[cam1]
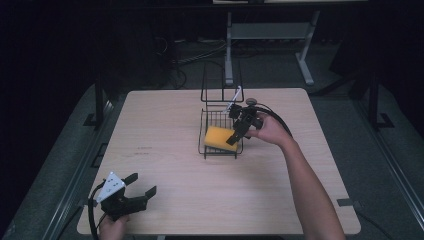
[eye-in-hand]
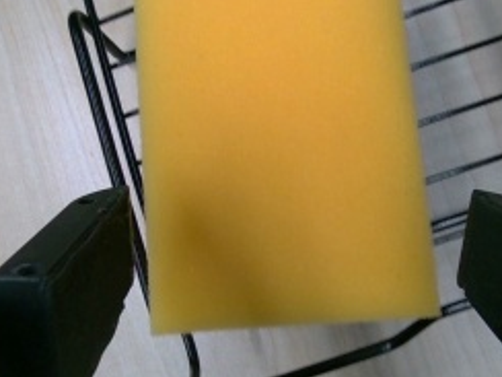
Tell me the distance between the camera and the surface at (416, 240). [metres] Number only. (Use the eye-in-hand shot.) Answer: 0.099
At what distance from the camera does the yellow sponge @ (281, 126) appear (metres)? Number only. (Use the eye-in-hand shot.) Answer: 0.103
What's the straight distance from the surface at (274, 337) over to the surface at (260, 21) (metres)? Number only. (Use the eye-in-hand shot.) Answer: 0.118
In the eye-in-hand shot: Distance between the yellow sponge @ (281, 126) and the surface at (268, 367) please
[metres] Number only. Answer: 0.108
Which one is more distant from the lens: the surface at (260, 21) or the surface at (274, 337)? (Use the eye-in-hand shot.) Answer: surface at (274, 337)
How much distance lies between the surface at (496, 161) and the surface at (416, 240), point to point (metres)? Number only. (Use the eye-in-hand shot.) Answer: 0.091
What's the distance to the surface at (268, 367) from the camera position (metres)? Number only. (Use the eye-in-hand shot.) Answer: 0.172
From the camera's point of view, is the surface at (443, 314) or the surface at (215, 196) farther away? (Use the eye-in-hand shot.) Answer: surface at (443, 314)
